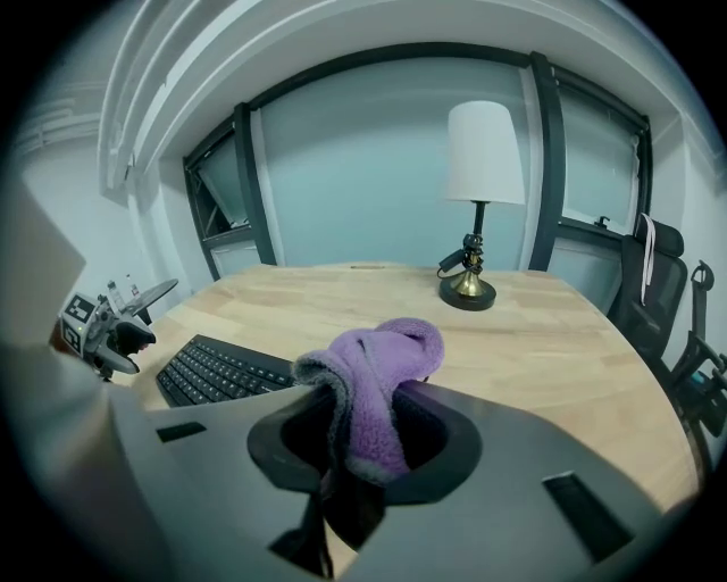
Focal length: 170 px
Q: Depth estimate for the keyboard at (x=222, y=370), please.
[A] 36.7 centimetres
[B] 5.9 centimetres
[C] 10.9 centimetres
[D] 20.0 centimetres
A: D
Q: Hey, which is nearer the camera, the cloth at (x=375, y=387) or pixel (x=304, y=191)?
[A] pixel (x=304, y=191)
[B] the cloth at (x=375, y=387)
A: B
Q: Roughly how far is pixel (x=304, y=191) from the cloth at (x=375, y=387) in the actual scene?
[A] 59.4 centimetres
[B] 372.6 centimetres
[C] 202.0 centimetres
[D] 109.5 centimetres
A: D
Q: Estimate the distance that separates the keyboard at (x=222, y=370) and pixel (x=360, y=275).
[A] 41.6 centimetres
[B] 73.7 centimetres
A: A
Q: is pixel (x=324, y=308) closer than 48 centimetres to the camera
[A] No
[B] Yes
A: B
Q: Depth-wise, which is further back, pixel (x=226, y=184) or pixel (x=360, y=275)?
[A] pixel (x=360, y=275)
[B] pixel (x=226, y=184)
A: B
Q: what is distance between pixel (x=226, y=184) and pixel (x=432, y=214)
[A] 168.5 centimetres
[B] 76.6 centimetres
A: A
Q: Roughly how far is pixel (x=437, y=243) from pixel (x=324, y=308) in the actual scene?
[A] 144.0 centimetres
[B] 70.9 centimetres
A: B
